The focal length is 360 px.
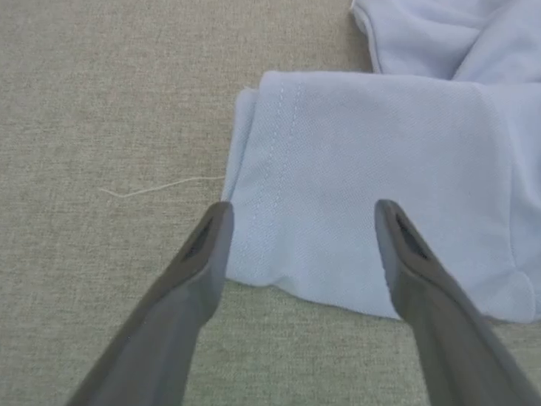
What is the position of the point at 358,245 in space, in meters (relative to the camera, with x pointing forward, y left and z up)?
(0.142, -0.035, -0.016)

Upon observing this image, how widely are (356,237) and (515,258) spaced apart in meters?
0.07

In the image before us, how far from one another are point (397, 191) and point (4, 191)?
172 mm

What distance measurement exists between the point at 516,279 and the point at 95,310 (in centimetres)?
16.0

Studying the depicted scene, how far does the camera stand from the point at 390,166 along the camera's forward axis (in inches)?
5.57

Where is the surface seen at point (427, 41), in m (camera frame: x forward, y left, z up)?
(0.175, -0.080, 0.083)

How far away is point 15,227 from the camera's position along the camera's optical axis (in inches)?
6.20

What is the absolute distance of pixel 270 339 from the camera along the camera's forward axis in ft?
0.46

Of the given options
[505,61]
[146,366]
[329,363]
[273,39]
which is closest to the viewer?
[146,366]

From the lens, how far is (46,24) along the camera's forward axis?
0.22 m

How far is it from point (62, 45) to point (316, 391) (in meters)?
0.22

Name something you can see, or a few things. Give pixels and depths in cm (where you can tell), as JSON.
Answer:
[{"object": "garment", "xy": [380, 177], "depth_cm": 14.2}, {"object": "loose thread", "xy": [159, 187]}]

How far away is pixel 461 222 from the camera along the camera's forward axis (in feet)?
0.46

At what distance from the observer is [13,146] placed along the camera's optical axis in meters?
0.18

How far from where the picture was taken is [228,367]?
0.14 metres

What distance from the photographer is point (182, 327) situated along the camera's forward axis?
7.2cm

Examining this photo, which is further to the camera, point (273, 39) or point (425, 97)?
point (273, 39)

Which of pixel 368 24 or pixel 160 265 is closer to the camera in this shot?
pixel 160 265
